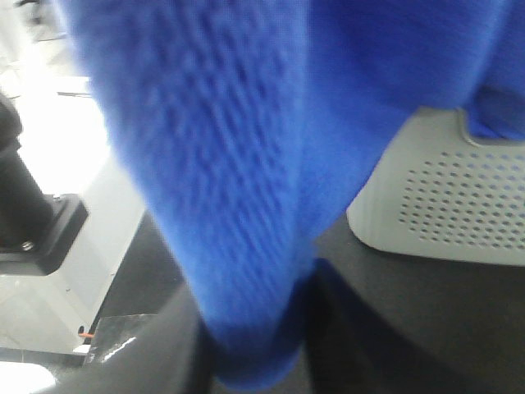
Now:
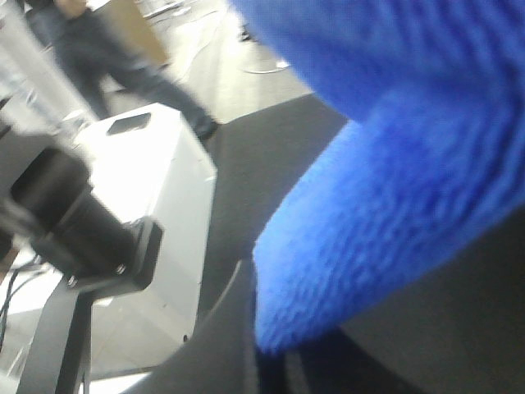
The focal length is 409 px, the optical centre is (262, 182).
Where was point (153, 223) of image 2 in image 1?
[80, 203]
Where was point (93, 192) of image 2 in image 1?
[18, 152]
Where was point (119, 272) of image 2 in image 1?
[25, 248]
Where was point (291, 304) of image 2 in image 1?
moved
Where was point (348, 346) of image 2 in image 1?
on the gripper
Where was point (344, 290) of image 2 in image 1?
moved
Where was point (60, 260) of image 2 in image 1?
out of view
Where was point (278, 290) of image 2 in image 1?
moved
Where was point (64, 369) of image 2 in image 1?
out of view
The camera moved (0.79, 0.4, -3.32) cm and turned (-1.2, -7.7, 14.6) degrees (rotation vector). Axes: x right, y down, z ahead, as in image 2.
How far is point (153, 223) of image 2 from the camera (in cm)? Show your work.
In image 1: (80, 203)
Lens distortion: small
With the camera's turn undone = (80, 203) rotated by (1.2, 7.7, -14.6) degrees = (152, 230)
Disparity in y = 230 − 223 = 7 px, too small to triangulate
Estimated depth ≈ 54.7 cm
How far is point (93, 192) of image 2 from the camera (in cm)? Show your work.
In image 1: (18, 152)
Lens distortion: small
With the camera's turn undone = (18, 152) rotated by (1.2, 7.7, -14.6) degrees = (86, 197)
Disparity in x = 86 − 93 = -7 px, too small to triangulate
Estimated depth ≈ 47.3 cm
